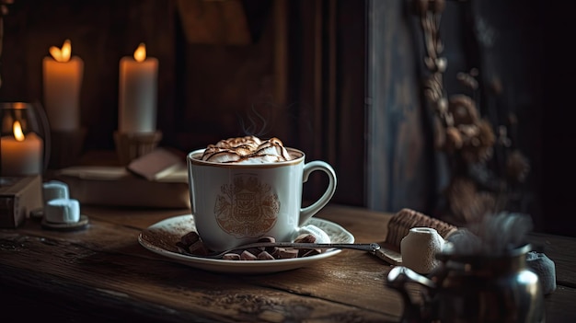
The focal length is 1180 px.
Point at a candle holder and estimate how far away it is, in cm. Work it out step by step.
Position in the image: (135, 144)
Edge pixels: (116, 150), (161, 136)
Size in the image = √((161 - 116)² + (150 - 136)²) = 47 px
Actual size ≈ 4.7 cm
Distance from the camera = focal length × actual size / size in the image = 1180 × 4.7 / 47 = 118.0 cm
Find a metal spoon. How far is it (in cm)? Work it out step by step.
Position in the image: (295, 246)
Edge pixels: (187, 253), (378, 246)
Size in the image = √((378 - 187)² + (253 - 246)²) = 191 px
Actual size ≈ 14.4 cm
Distance from the camera = focal length × actual size / size in the image = 1180 × 14.4 / 191 = 89.0 cm
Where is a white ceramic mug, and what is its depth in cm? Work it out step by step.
Position in the image: (251, 198)
Edge pixels: (192, 205), (334, 189)
Size in the image = √((334 - 192)² + (205 - 189)²) = 143 px
Actual size ≈ 10.8 cm
Distance from the camera = focal length × actual size / size in the image = 1180 × 10.8 / 143 = 89.1 cm
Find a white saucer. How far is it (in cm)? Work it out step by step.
Position in the image: (186, 224)
Edge pixels: (138, 240), (351, 242)
Size in the image = √((351 - 138)² + (242 - 240)²) = 213 px
Actual size ≈ 16.9 cm
Distance from the camera = focal length × actual size / size in the image = 1180 × 16.9 / 213 = 93.6 cm
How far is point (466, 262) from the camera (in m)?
0.756
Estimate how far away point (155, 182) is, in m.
1.096
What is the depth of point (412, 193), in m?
1.261
